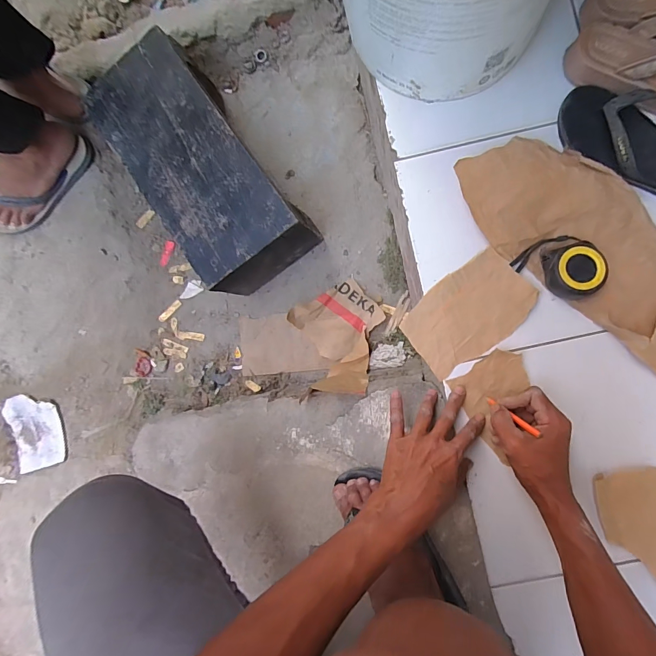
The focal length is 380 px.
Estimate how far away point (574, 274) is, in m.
0.48
